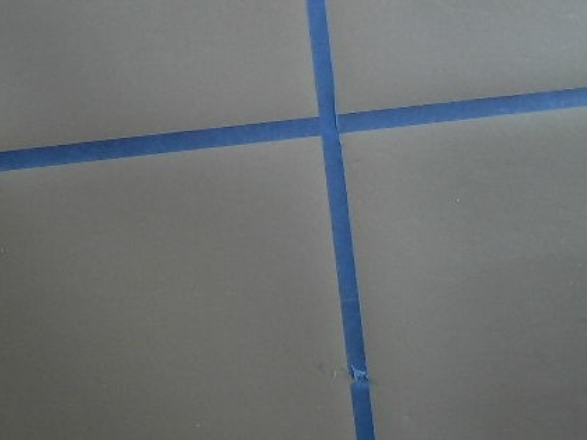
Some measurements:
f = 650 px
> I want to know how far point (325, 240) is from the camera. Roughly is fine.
I'd say 34 cm.
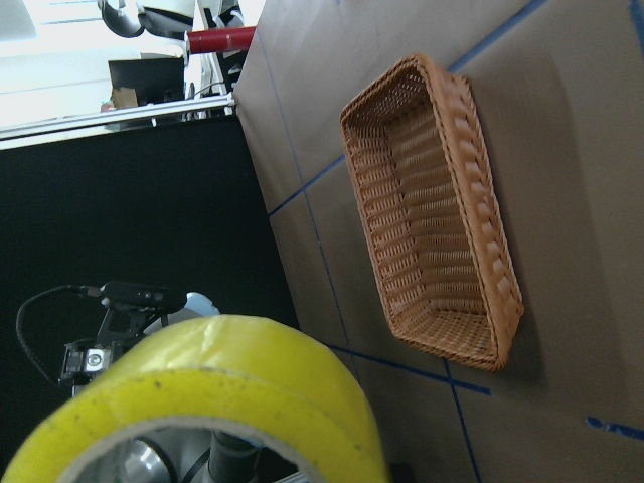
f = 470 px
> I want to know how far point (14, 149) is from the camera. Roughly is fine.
I'd say 120 cm.
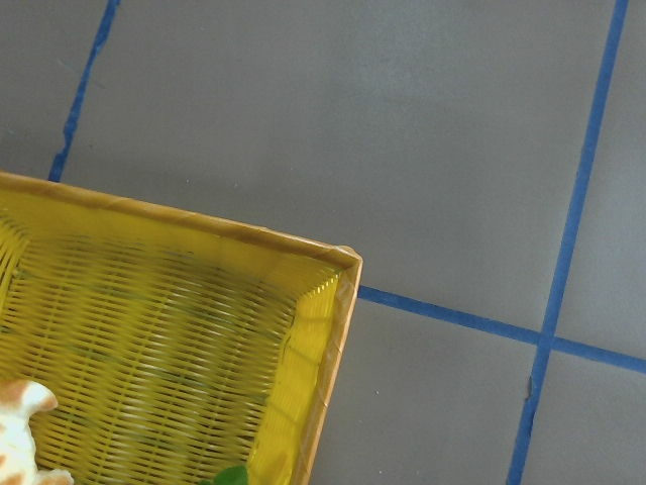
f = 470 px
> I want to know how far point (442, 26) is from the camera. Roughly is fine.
I'd say 38 cm.
